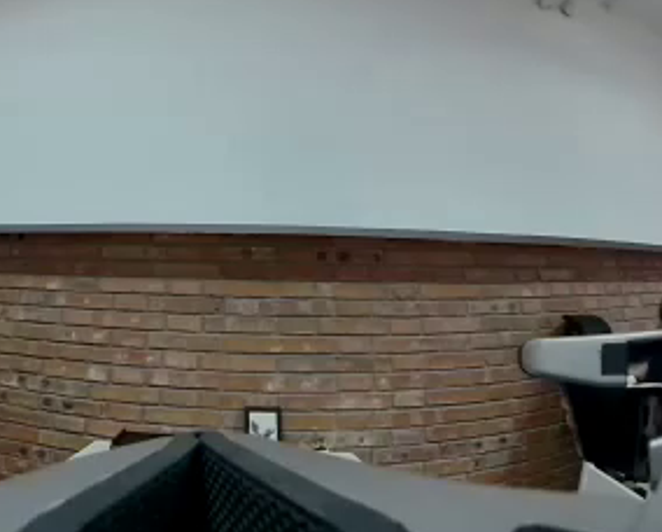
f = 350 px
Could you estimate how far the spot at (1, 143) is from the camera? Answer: 32.3 inches
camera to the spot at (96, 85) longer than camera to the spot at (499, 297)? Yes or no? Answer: no
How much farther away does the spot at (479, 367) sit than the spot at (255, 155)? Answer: 8.3 inches
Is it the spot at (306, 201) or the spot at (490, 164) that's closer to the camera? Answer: the spot at (306, 201)
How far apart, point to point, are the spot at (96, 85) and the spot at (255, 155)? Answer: 25.9 inches
